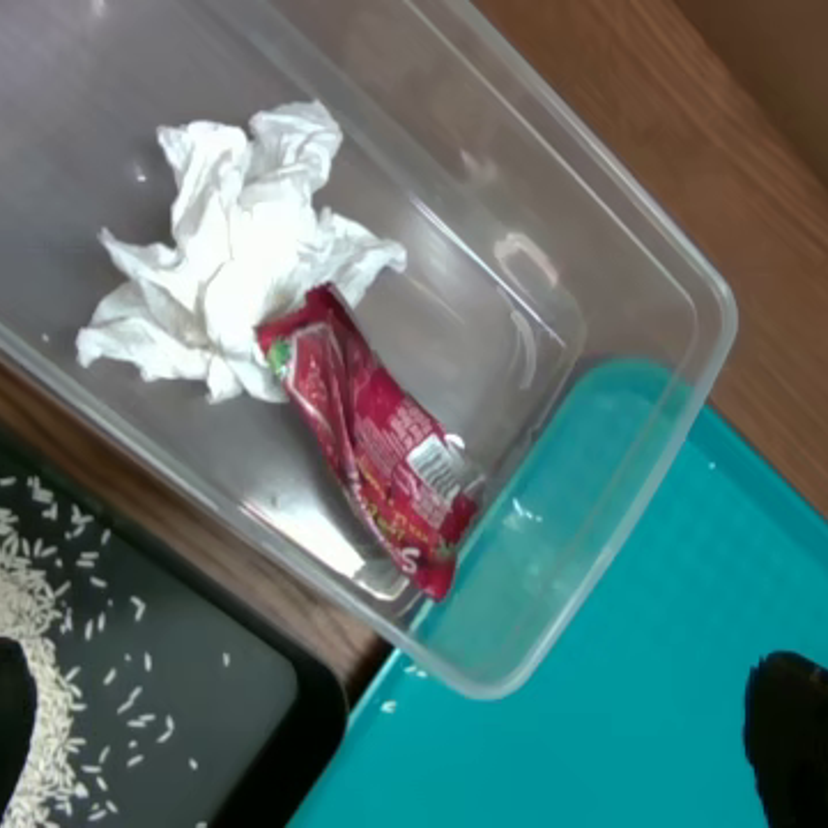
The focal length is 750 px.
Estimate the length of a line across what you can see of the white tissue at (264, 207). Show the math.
True size ≈ 12.6 cm
Opposite edges: (212, 401), (293, 103)
Size in pixels = √((293 − 212)² + (401 − 103)²) = 309 px
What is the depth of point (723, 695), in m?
0.406
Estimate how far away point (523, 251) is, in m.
0.363
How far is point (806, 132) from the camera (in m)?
0.447
